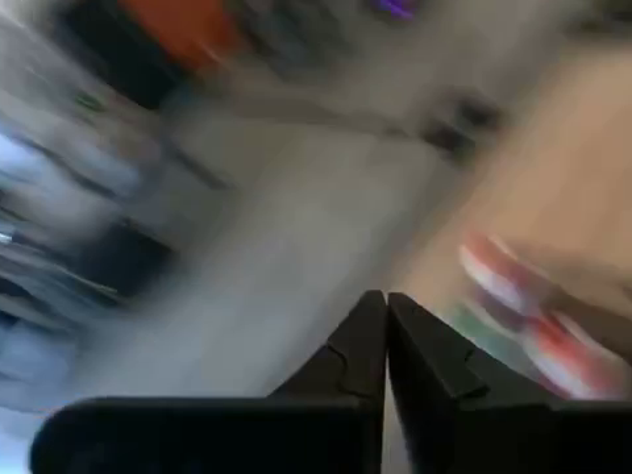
Depth reading at the spot at pixel <254, 29>? Roughly is fine.
about 3.4 m
Depth reading at the spot at pixel <233, 87>? Roughly is fine.
about 4.3 m
Depth reading at the spot at pixel <88, 344>? Roughly is fine.
about 3.0 m
Depth reading at the spot at pixel <11, 377>? Roughly is fine.
about 3.1 m
Depth reading at the spot at pixel <281, 61>? Roughly is fine.
about 3.5 m
Depth reading at the spot at pixel <66, 74>? Roughly is fine.
about 2.9 m
